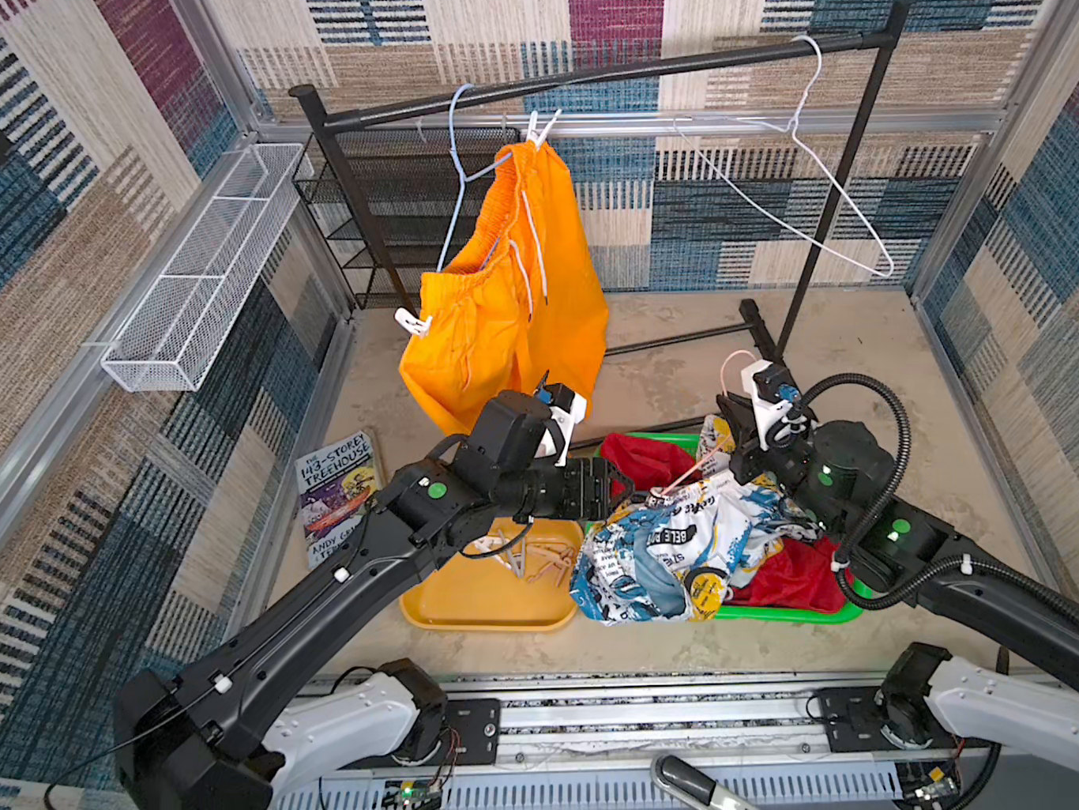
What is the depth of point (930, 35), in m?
0.87
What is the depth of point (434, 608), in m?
0.83
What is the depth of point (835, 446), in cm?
55.4
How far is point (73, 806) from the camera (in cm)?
62.7
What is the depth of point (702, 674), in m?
0.81
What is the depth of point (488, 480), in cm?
54.9
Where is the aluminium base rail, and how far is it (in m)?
(774, 744), 0.742 m
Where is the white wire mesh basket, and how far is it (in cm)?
(174, 334), 72.1 cm
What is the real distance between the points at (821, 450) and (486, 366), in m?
0.42
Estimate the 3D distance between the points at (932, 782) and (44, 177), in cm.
118.1
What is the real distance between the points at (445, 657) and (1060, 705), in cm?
68.9
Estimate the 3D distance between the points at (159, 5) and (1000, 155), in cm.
125.3
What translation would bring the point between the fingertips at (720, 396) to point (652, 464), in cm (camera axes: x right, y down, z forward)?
-7.4, 11.0, 13.9
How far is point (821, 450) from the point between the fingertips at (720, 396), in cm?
20.1
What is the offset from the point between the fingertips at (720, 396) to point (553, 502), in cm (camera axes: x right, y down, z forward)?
-19.7, 10.4, -11.2
